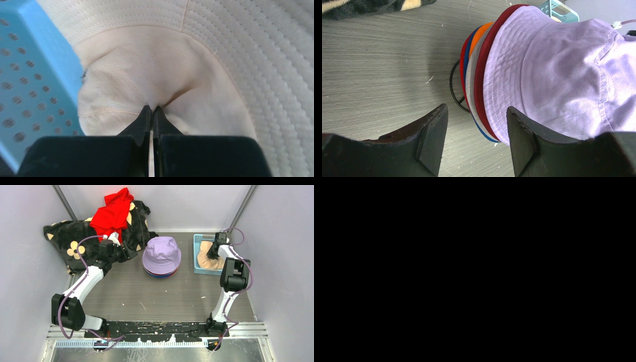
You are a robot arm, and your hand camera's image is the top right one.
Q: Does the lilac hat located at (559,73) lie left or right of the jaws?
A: right
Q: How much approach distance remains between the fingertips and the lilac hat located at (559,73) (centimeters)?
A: 3.5
